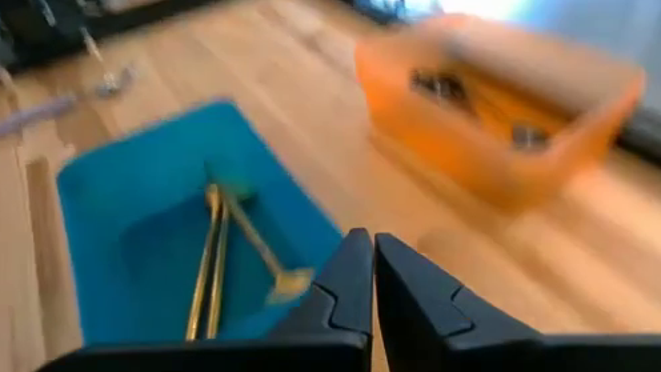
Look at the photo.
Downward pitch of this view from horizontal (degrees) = 44
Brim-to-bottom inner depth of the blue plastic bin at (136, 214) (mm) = 64
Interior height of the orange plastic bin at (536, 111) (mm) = 61
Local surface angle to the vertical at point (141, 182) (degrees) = 7
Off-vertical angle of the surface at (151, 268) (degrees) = 88
